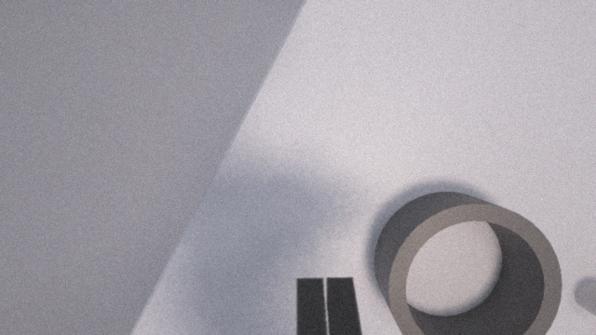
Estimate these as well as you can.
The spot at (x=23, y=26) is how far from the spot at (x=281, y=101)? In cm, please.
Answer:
roughly 108.3 centimeters
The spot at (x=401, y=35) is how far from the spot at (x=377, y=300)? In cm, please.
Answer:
roughly 17.7 centimeters
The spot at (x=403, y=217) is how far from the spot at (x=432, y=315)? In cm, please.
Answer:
roughly 7.7 centimeters
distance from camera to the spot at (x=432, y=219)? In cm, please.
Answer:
roughly 21.7 centimeters
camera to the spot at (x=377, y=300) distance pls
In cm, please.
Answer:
roughly 27.1 centimeters
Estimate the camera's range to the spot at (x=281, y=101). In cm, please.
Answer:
roughly 26.2 centimeters
